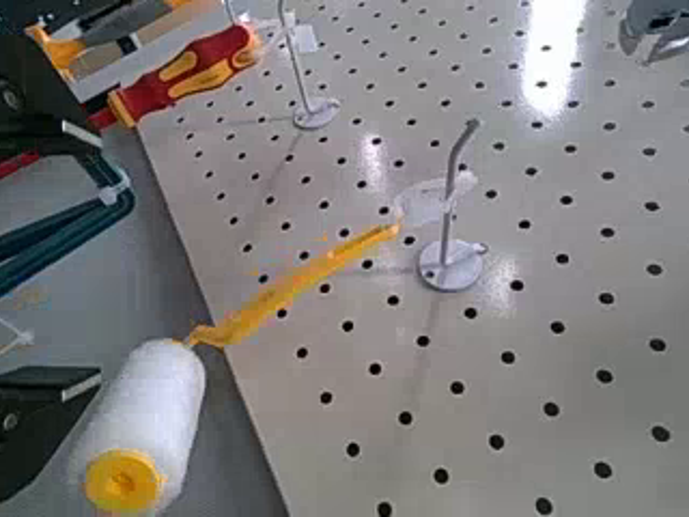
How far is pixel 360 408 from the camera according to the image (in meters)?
0.23

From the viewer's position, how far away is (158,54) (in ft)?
1.76

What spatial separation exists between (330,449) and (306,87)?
289mm

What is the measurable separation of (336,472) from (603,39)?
34.3cm

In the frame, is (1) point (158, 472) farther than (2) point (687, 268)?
No

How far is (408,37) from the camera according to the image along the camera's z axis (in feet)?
1.31

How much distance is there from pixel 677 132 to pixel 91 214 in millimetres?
334

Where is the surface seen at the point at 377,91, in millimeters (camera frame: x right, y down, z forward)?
(25, -130, 365)

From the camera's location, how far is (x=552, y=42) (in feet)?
1.17

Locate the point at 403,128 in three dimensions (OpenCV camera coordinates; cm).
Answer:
(4.1, -9.3, 33.7)

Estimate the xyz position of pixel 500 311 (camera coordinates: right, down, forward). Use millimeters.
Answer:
(79, 27, 247)

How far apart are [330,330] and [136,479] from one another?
0.12 metres

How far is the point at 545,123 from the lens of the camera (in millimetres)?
313

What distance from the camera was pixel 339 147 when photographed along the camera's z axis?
1.114 feet

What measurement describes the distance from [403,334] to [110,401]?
0.474 feet

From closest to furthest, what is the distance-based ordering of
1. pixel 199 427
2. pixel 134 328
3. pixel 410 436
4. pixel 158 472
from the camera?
pixel 158 472 → pixel 410 436 → pixel 199 427 → pixel 134 328

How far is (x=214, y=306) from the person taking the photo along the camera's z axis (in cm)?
28.3

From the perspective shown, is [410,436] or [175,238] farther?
[175,238]

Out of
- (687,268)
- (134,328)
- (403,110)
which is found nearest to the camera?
(687,268)

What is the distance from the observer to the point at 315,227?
30.2 cm

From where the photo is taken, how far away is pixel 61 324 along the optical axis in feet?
1.10

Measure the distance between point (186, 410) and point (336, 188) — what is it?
0.18 meters

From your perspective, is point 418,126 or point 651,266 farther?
point 418,126
